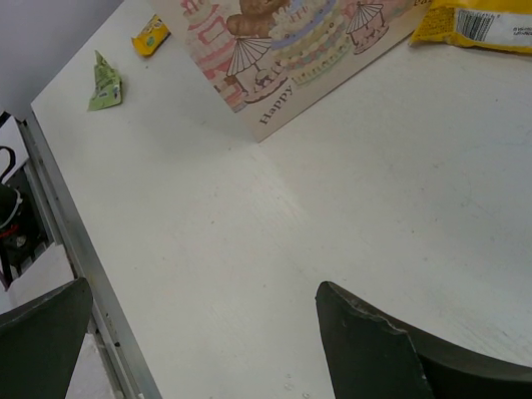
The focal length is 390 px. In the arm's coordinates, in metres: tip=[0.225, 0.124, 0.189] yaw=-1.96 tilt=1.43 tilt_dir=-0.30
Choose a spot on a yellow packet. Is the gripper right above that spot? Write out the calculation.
Yellow packet: pixel (480, 26)
Spot straight below the gripper: (330, 376)
Error right in the picture ≈ 0.163 m
Error up in the picture ≈ 0.251 m
Picture right, in the arm's axes = (cos(yaw), sin(yaw)) = (cos(-1.96), sin(-1.96)) = (-0.379, -0.925)
Picture up, in the arm's axes = (-sin(yaw), cos(yaw)) = (0.925, -0.379)
Move = error right * picture right + error up * picture up = 0.163 * (-0.379, -0.925) + 0.251 * (0.925, -0.379) = (0.170, -0.246) m
New position = tip + move = (0.225, 0.124) + (0.170, -0.246) = (0.395, -0.122) m
Distance to move = sqrt(0.170^2 + (-0.246)^2) = 0.299 m
Lined up (within 0.02 m)? 0.299 >= 0.02, so no
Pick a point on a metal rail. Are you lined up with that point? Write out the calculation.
Metal rail: pixel (112, 314)
Spot straight below the gripper: (330, 376)
Error right in the picture ≈ -0.229 m
Error up in the picture ≈ 0.087 m
Picture right, in the arm's axes = (cos(yaw), sin(yaw)) = (cos(-1.96), sin(-1.96)) = (-0.379, -0.925)
Picture up, in the arm's axes = (-sin(yaw), cos(yaw)) = (0.925, -0.379)
Move = error right * picture right + error up * picture up = -0.229 * (-0.379, -0.925) + 0.087 * (0.925, -0.379) = (0.167, 0.179) m
New position = tip + move = (0.225, 0.124) + (0.167, 0.179) = (0.392, 0.303) m
Distance to move = sqrt(0.167^2 + 0.179^2) = 0.245 m
Lined up (within 0.02 m)? 0.245 >= 0.02, so no
